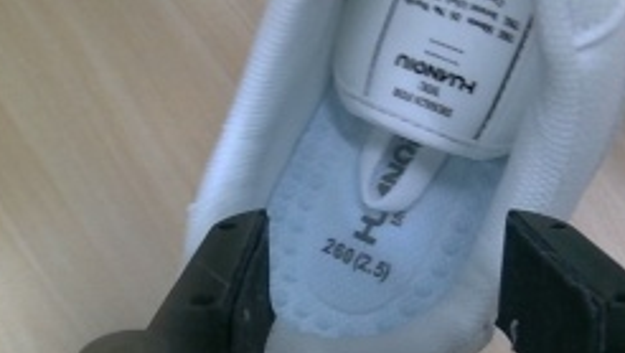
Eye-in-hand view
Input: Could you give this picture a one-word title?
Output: Footwear
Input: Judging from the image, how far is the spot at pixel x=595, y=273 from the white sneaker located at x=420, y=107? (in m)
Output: A straight line from the spot at pixel x=595, y=273 to the white sneaker located at x=420, y=107 would be 0.083 meters long.
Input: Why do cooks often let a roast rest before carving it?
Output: Resting helps the meat hold on to its juices when it is sliced.
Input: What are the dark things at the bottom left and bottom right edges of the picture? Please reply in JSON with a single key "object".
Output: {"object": "gripper fingers"}
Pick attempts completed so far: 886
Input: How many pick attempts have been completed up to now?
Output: 886 pick attempts
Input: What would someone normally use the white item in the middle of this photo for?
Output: It is worn on the foot to protect and cushion it while walking.
